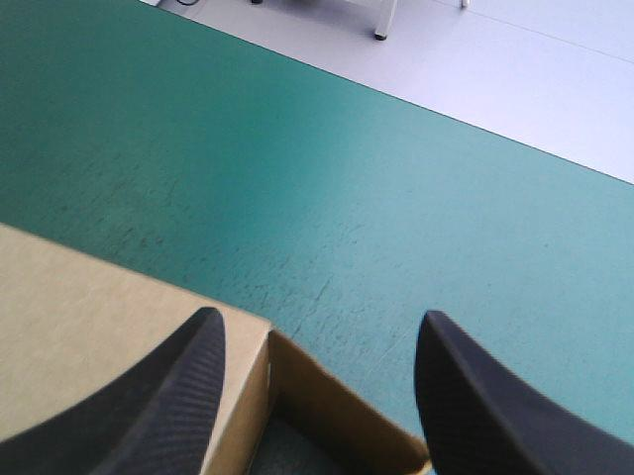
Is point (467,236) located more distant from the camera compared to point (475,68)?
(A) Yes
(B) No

B

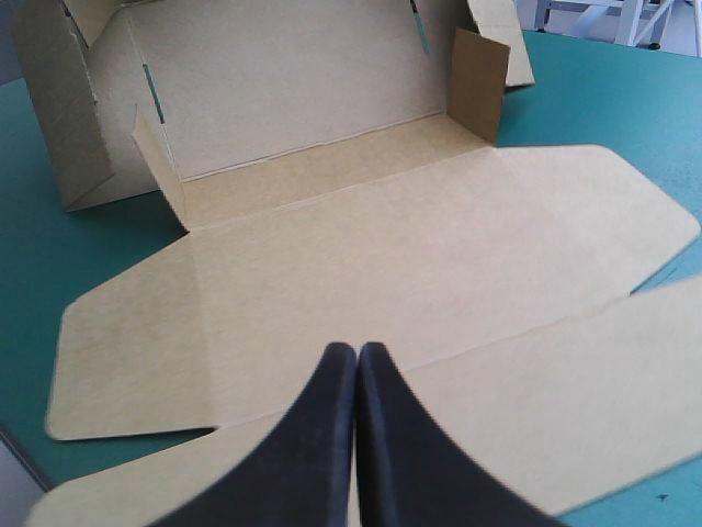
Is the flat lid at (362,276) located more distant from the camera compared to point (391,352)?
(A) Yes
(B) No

A

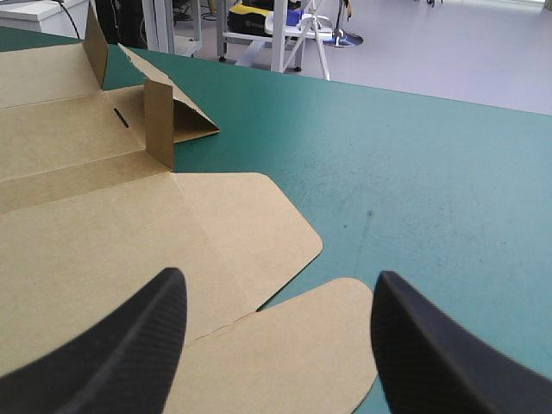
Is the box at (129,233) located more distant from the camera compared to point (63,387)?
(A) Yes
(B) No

A

